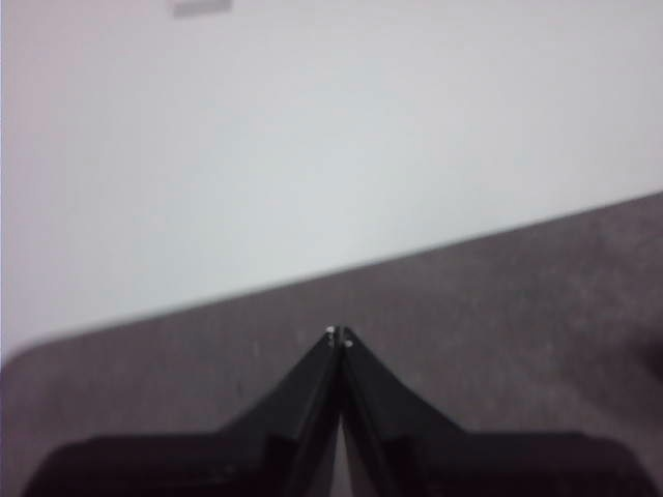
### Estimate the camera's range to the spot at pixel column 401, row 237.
Around 35.8 inches

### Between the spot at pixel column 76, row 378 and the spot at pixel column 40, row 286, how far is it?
Around 7.2 inches

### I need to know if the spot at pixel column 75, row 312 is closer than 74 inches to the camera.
Yes

